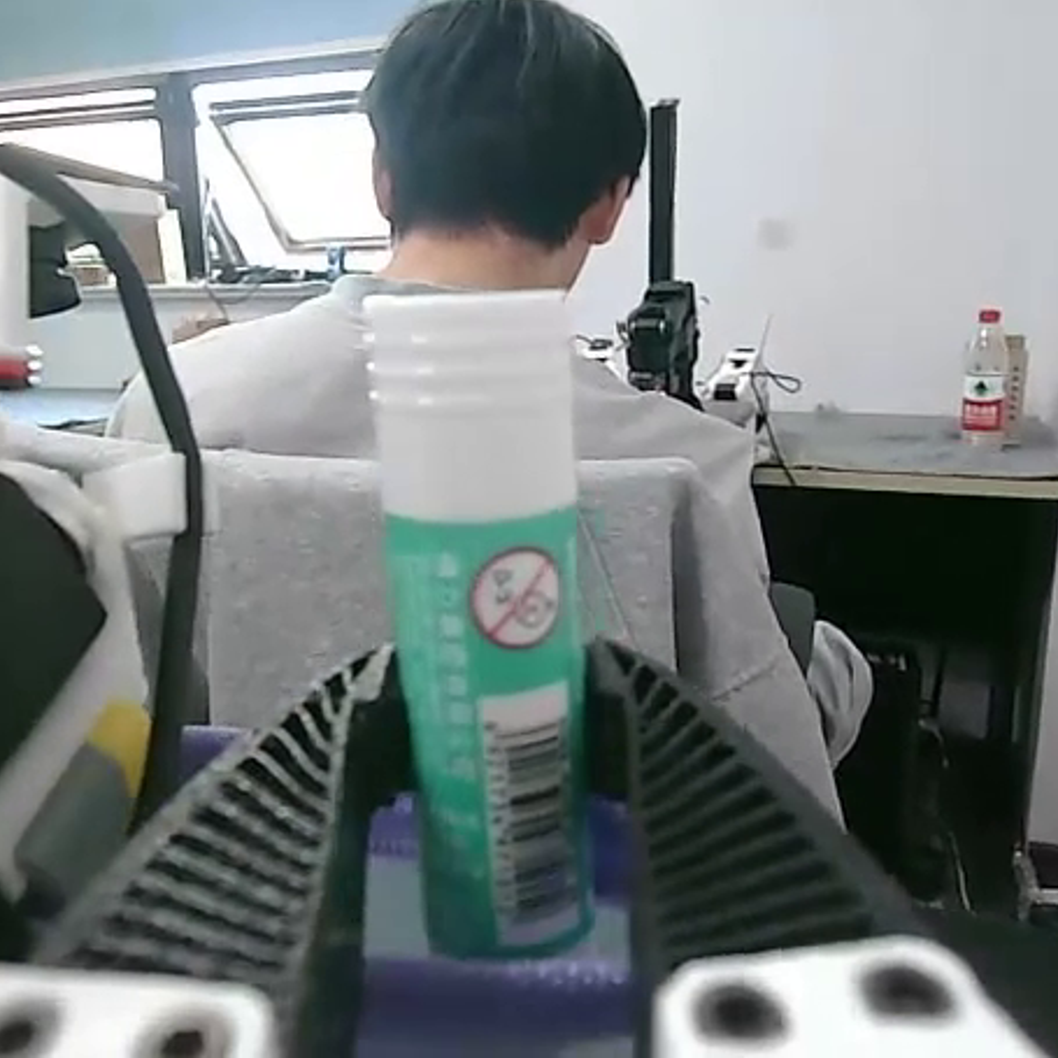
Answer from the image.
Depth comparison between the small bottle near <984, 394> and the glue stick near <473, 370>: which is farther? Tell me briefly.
Probably the small bottle.
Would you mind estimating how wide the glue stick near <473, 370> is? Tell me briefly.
0.8 inches or so.
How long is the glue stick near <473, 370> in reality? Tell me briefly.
Around 3.1 inches long.
